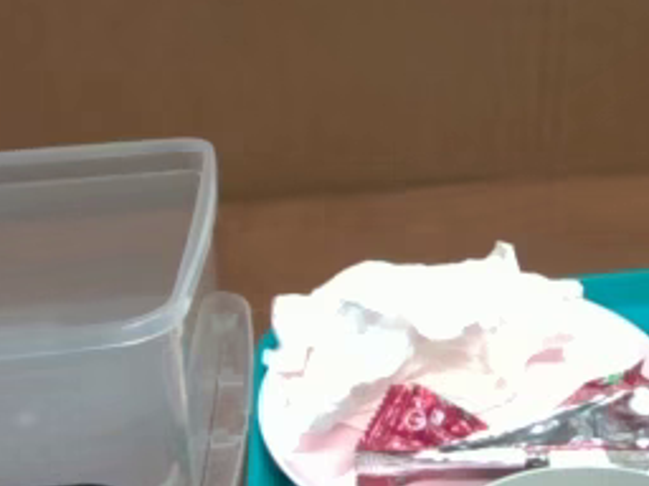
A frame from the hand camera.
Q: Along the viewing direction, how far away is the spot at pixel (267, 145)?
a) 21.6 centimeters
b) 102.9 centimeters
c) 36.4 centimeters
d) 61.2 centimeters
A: d
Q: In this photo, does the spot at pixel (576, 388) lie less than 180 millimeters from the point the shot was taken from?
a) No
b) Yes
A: a
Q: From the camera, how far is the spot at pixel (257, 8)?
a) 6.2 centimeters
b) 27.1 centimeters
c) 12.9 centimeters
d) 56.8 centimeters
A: d
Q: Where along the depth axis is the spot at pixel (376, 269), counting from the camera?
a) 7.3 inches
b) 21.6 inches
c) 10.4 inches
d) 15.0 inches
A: d
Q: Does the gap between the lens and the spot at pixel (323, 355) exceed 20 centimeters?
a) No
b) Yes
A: b
